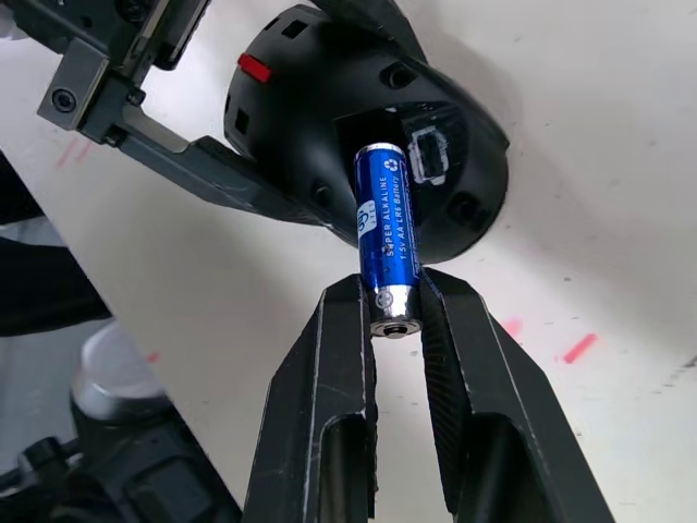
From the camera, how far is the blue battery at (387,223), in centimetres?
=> 10.1
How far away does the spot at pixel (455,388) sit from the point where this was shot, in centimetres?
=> 6.3
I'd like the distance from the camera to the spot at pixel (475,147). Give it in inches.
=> 4.8
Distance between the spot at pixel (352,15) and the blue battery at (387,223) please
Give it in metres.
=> 0.069
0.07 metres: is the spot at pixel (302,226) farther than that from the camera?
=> Yes.
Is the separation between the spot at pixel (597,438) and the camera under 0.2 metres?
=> Yes.
